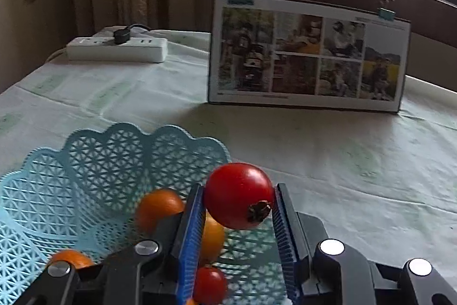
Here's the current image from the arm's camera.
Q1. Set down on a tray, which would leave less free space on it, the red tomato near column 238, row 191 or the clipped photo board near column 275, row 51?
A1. The clipped photo board.

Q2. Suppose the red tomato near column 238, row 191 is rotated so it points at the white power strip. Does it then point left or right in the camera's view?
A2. Left.

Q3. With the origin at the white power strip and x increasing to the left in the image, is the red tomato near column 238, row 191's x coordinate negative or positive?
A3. Negative.

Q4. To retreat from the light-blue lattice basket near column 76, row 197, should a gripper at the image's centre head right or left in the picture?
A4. Right.

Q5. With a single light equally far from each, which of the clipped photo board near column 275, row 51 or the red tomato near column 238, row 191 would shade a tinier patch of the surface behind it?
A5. The red tomato.

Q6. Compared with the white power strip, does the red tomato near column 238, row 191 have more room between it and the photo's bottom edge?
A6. No.

